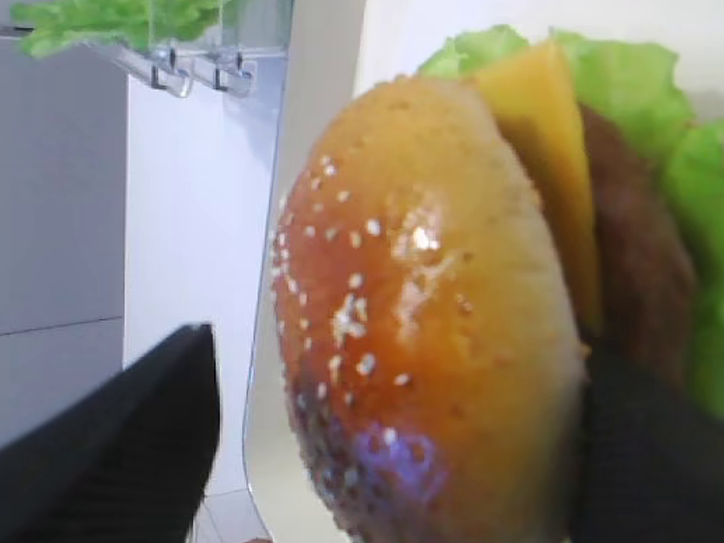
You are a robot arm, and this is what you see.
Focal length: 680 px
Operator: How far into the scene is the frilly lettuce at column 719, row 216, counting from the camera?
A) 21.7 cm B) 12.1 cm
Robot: B)
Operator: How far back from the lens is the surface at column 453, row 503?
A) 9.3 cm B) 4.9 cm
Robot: A)
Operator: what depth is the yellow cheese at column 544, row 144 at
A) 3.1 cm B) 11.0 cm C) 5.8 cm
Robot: B)
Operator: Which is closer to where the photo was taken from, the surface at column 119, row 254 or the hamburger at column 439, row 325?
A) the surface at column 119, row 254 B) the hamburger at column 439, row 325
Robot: B)
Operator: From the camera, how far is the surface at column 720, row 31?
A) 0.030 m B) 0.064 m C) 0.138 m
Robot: C)
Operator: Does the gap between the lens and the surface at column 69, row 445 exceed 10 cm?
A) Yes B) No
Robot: B)
